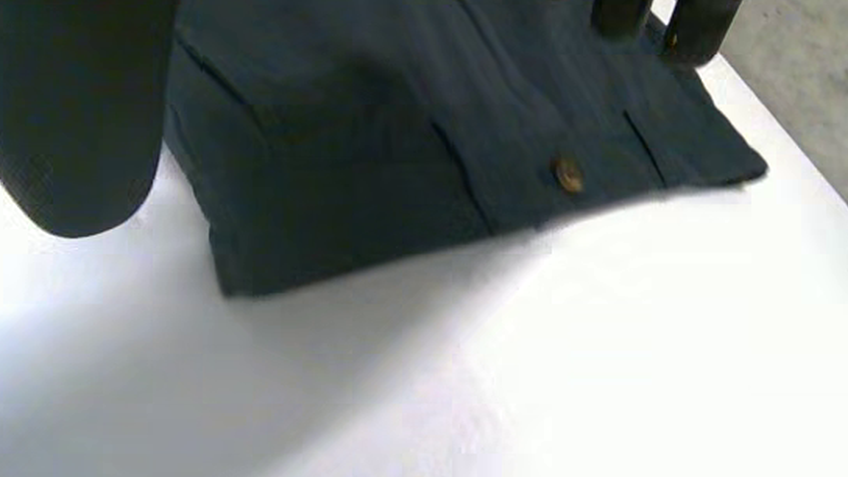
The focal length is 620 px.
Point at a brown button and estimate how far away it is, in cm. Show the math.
Pixel: (568, 172)
Edge pixels: (560, 157), (577, 192)
Size in pixels = √((577 - 560)² + (192 - 157)²) = 39 px
Actual size ≈ 2.0 cm
Depth = focal length × actual size / size in pixels = 620 × 2.0 / 39 = 31.8 cm
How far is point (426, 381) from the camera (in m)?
0.19
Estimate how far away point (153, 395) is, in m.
0.15
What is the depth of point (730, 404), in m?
0.28
